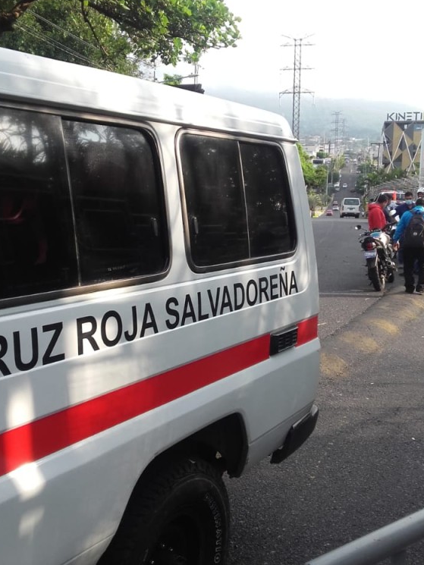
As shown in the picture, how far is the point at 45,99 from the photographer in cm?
230

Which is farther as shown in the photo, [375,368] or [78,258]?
[375,368]

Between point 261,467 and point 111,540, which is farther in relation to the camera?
point 261,467

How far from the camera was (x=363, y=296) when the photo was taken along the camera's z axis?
12274 mm

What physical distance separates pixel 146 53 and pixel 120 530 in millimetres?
12992

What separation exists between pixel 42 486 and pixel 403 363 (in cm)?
646

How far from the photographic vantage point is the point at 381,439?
5.69m

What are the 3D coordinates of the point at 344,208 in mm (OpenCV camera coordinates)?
(11845, -6624, 63993)

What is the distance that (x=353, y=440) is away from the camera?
5.68 meters

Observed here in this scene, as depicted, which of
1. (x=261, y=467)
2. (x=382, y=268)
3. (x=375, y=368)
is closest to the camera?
(x=261, y=467)

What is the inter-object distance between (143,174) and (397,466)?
11.0ft

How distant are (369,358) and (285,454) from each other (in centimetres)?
447

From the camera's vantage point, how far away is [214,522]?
10.1 feet

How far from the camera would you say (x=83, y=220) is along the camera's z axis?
2.47m

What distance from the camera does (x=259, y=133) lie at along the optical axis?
369 centimetres

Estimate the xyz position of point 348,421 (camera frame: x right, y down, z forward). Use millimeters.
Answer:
(1176, 1197, 6121)

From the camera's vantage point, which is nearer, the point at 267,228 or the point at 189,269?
the point at 189,269

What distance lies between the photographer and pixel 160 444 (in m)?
2.68

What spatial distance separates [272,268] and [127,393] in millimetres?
1369

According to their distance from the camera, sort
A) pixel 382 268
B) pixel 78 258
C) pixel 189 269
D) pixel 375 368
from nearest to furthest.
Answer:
pixel 78 258
pixel 189 269
pixel 375 368
pixel 382 268

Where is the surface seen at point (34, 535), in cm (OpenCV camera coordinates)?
(-54, 76, 212)

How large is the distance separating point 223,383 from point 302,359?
0.87m

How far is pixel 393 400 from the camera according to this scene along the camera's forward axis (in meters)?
6.69
